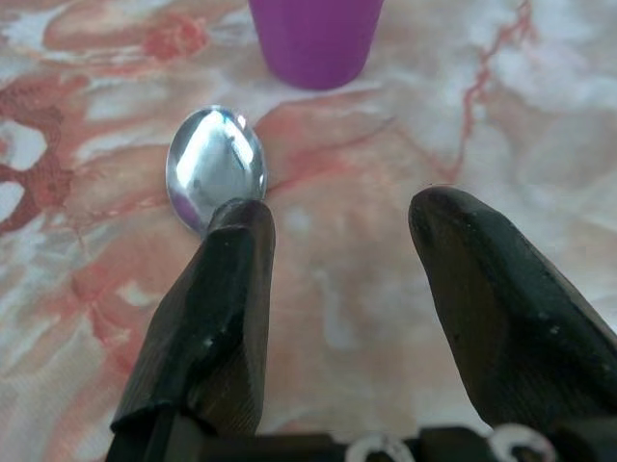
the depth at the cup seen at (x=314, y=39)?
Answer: Depth: 0.162 meters.
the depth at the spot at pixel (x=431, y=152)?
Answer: Depth: 0.179 meters.
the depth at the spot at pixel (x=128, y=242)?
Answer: Depth: 0.162 meters.
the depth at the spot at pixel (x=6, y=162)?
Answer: Depth: 0.193 meters.
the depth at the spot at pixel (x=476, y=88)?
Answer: Depth: 0.200 meters.
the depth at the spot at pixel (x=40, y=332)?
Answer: Depth: 0.143 meters.
